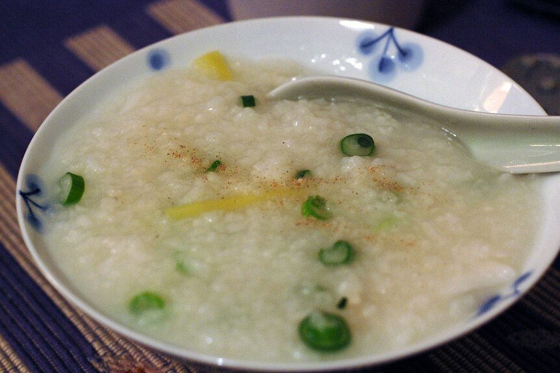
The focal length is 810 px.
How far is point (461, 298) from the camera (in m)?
0.208
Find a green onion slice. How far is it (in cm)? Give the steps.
Position in the image: (325, 331)
Edges: (299, 325), (351, 337)
Size in the image = sqrt((351 - 299)^2 + (337 - 325)^2) = 53 px
Real size: about 1.3 cm
Distance = focal length * real size / size in the image = 810 * 1.3 / 53 = 19.9 cm
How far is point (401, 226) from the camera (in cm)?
22.7
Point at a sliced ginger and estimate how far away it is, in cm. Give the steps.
Position in the image: (214, 66)
Edges: (197, 57), (232, 76)
Size in the image = sqrt((232 - 197)^2 + (76 - 57)^2) = 40 px
Real size: about 1.4 cm
Distance = focal length * real size / size in the image = 810 * 1.4 / 40 = 28.4 cm
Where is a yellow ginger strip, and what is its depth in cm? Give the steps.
Position in the image: (229, 202)
Edges: (165, 213), (305, 189)
Size in the image = sqrt((305 - 165)^2 + (213 - 189)^2) = 142 px
Real size: about 4.0 cm
Distance = focal length * real size / size in the image = 810 * 4.0 / 142 = 22.8 cm
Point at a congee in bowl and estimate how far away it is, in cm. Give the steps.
Position in the image: (278, 218)
Edges: (48, 187), (531, 245)
Size in the image = sqrt((531 - 48)^2 + (245 - 187)^2) = 486 px
Real size: about 13.8 cm
Distance = focal length * real size / size in the image = 810 * 13.8 / 486 = 23.0 cm
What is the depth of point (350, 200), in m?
0.235
